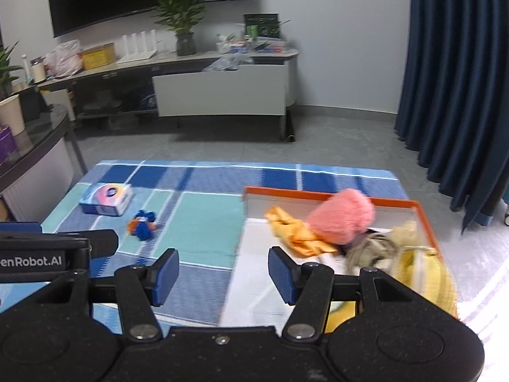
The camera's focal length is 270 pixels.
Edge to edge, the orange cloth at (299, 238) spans 3.2 centimeters.
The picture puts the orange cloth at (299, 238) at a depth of 28.7 centimeters.
